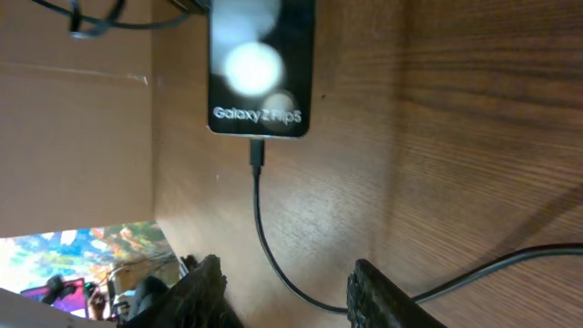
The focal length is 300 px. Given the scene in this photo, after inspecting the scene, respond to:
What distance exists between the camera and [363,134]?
8.34 inches

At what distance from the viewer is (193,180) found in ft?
1.745

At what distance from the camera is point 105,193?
79.7 centimetres

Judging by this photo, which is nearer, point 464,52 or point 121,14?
point 464,52

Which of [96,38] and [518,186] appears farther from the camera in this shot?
[96,38]

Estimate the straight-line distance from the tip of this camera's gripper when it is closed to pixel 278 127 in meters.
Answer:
0.110

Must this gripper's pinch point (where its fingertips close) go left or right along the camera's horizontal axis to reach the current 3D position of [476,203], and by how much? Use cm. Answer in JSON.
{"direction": "right", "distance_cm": 9.8}

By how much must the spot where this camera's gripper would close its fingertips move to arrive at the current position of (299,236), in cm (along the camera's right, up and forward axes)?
(1.0, -3.5, 18.7)

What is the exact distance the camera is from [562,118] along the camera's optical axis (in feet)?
0.408

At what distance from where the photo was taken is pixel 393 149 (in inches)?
7.58

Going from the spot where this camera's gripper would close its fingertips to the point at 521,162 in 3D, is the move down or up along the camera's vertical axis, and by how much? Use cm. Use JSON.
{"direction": "up", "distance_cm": 3.5}

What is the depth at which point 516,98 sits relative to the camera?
0.449ft

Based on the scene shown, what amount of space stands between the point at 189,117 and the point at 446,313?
484 millimetres

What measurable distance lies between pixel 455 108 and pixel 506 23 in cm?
4.4

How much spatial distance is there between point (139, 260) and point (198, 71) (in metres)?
2.340

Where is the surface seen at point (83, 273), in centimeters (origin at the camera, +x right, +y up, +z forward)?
(-153.0, -82.6, 217.9)

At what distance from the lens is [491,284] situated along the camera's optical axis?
0.490 feet

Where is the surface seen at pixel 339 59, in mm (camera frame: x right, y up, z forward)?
(39, 79, 227)

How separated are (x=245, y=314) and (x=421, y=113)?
34.0 cm

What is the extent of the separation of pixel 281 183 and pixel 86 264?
2519mm

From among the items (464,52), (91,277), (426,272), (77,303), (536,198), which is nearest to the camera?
(536,198)

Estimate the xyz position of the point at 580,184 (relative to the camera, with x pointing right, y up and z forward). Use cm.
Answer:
(12.0, -0.9, 12.1)

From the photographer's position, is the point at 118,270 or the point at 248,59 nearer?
the point at 248,59

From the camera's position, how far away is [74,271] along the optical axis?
214.4cm

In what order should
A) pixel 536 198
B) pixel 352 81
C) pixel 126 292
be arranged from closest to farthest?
pixel 536 198, pixel 352 81, pixel 126 292

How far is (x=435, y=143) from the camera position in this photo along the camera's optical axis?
0.555 ft

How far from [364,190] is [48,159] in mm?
814
